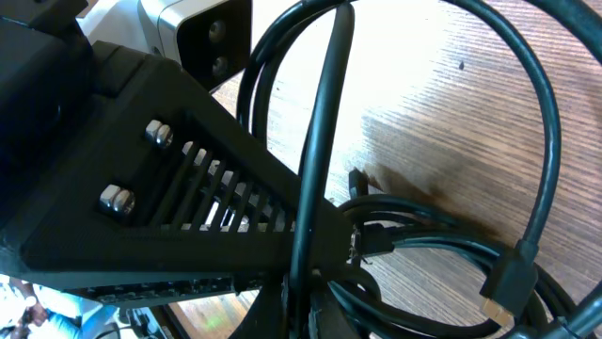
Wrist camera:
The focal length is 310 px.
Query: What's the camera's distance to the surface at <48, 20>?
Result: 72 mm.
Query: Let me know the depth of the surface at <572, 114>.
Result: Estimated at 154 mm.
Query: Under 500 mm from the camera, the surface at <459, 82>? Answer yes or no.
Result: Yes.
